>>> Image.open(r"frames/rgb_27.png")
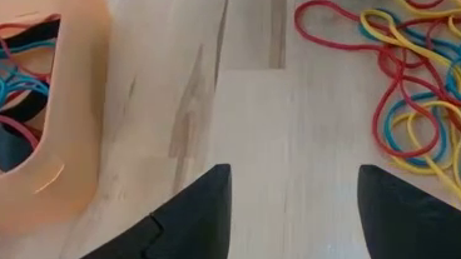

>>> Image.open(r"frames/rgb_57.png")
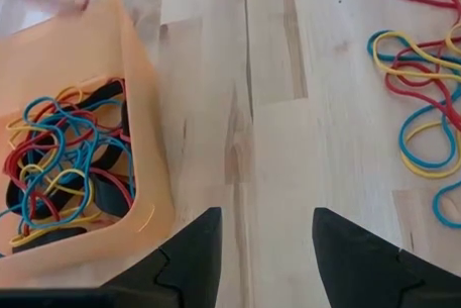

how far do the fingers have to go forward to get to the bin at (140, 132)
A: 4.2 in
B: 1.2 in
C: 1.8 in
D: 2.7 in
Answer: A: 4.2 in
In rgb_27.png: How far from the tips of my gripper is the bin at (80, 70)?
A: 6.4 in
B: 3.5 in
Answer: A: 6.4 in
